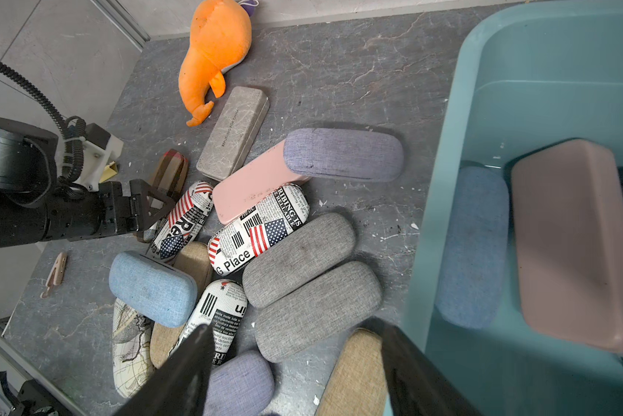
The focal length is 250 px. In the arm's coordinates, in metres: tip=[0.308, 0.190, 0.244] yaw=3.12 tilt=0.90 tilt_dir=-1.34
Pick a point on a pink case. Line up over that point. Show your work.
Pink case: at (580, 290)
Where the gripper would land: (357, 317)
Offset right in the picture ≈ 0.178 m
Offset up in the picture ≈ 0.022 m
Picture right, in the arm's axes = (cos(yaw), sin(yaw)) = (cos(3.12), sin(3.12)) = (-1.000, 0.022)
Picture up, in the arm's axes = (-sin(yaw), cos(yaw)) = (-0.022, -1.000)
Move = offset right × picture right + offset up × picture up = 0.178 × (-1.000, 0.022) + 0.022 × (-0.022, -1.000) = (-0.178, -0.018) m
New position = tip + move = (0.308, 0.190) + (-0.178, -0.018) = (0.130, 0.172) m
Distance to move = √((-0.178)² + (-0.018)²) = 0.179 m
Lined up already (within 0.02 m)? 0.179 ≥ 0.02, so no
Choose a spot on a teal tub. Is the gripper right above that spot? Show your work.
Teal tub: at (563, 66)
Where the gripper would land: (357, 317)
Offset right in the picture ≈ 0.174 m
Offset up in the picture ≈ 0.162 m
Picture right, in the arm's axes = (cos(yaw), sin(yaw)) = (cos(3.12), sin(3.12)) = (-1.000, 0.022)
Picture up, in the arm's axes = (-sin(yaw), cos(yaw)) = (-0.022, -1.000)
Move = offset right × picture right + offset up × picture up = 0.174 × (-1.000, 0.022) + 0.162 × (-0.022, -1.000) = (-0.178, -0.158) m
New position = tip + move = (0.308, 0.190) + (-0.178, -0.158) = (0.130, 0.032) m
Distance to move = √((-0.178)² + (-0.158)²) = 0.238 m
Lined up (within 0.02 m)? 0.238 ≥ 0.02, so no
